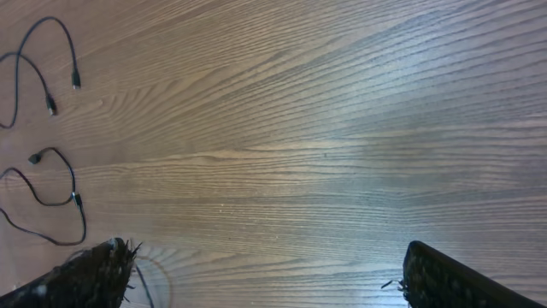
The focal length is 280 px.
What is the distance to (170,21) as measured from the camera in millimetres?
425

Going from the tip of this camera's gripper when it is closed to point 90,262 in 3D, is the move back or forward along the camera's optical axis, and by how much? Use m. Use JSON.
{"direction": "back", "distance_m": 0.021}

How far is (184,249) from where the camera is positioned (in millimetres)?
478

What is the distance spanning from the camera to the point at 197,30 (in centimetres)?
40.7

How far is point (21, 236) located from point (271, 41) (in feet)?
2.658

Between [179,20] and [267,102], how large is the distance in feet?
0.636

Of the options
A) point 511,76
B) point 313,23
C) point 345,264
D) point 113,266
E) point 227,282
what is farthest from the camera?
point 227,282

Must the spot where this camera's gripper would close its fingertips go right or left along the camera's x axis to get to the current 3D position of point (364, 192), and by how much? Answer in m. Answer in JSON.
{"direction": "right", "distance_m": 0.115}

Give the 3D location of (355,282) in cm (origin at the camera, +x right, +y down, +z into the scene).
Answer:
(11.1, 17.0, 36.2)

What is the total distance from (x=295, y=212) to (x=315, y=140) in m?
0.104

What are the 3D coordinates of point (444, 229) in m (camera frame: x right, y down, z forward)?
(0.196, 0.087, 0.311)

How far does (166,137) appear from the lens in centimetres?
46.0

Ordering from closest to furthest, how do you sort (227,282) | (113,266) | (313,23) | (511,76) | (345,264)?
(113,266)
(511,76)
(313,23)
(345,264)
(227,282)

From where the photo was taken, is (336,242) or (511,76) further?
(336,242)

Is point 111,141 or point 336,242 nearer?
point 336,242

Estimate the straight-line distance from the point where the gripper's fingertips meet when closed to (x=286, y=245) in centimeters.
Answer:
31.7

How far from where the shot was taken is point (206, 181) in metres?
0.439

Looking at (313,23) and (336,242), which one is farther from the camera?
(336,242)

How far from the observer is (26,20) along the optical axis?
0.574 m

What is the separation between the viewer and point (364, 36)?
1.041 feet

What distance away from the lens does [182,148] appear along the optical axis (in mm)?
449

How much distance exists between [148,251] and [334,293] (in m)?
0.346

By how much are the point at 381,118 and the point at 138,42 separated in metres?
0.400

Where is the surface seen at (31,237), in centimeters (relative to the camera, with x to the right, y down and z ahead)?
(-60.1, 21.2, 68.8)

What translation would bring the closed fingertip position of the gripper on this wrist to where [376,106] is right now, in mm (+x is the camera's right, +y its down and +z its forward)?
(123, -89, 227)

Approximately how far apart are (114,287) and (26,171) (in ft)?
2.573

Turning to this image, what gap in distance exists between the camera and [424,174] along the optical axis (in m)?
0.311
